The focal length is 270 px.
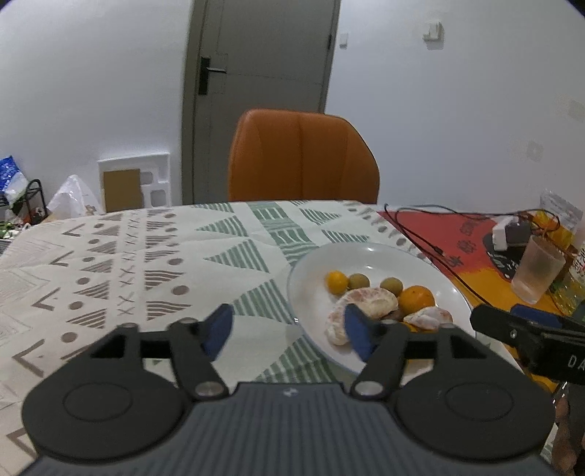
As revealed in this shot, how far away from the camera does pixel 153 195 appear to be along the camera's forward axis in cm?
148.6

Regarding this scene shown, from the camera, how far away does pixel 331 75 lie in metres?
1.459

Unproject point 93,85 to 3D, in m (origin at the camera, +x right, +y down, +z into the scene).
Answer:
(-1.103, -0.889, 1.021)

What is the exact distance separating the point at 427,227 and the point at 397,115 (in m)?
0.759

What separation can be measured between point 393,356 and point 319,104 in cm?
177.2

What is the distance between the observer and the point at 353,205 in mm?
536

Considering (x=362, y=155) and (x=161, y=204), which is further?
(x=161, y=204)

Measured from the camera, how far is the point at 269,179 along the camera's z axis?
692 millimetres

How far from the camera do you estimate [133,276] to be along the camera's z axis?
275 mm

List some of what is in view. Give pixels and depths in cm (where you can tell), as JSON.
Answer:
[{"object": "grey door", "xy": [263, 73], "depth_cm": 136.3}, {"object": "white plate", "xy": [366, 253], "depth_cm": 33.2}, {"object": "yellow bottle", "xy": [570, 289]}, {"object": "ribbed glass", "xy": [538, 269]}, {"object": "orange chair", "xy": [301, 157], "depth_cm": 75.8}, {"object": "patterned tablecloth", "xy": [146, 264], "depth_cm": 29.6}]

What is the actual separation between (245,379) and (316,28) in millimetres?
1814

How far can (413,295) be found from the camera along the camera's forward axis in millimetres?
261

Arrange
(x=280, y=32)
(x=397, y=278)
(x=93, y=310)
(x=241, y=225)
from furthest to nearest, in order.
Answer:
1. (x=280, y=32)
2. (x=241, y=225)
3. (x=397, y=278)
4. (x=93, y=310)

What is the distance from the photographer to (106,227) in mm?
358

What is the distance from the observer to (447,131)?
31.70 inches

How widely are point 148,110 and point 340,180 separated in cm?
118.8

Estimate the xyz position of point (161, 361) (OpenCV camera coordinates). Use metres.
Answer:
(-0.109, 0.099, 0.198)

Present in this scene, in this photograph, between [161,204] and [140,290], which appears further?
[161,204]
